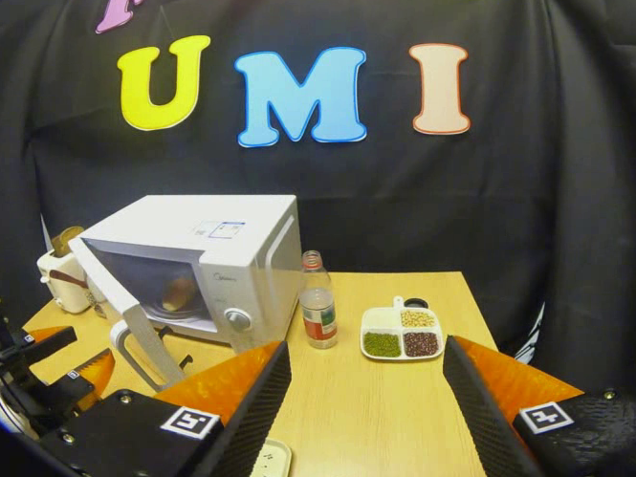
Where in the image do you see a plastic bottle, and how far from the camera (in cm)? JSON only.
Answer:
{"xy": [318, 312], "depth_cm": 52.6}

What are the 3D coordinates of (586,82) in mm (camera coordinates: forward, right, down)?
(409, 607, -405)

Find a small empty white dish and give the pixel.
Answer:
(267, 469)

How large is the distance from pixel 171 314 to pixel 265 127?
22.66 inches

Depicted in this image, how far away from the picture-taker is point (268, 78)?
71.7 cm

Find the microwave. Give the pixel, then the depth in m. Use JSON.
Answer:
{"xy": [219, 250], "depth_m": 0.447}

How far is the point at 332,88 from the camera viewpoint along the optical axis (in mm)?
718

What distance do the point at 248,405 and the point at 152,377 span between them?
53.1 centimetres

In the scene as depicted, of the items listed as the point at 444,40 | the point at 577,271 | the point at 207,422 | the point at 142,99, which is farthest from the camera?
the point at 142,99

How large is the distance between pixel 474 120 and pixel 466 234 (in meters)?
0.380

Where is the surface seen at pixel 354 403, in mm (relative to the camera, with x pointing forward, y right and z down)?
(438, 49, 312)

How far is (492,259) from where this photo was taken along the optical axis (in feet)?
2.785

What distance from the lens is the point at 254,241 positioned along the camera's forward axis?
47.7 cm

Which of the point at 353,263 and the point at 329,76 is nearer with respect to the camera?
the point at 329,76

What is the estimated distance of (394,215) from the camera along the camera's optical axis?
0.836 meters

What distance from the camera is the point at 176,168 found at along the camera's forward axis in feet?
2.730

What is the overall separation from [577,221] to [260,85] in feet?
2.948

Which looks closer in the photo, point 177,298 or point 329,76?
point 177,298

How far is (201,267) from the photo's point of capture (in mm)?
430

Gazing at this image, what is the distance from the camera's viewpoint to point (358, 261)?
90.0 cm
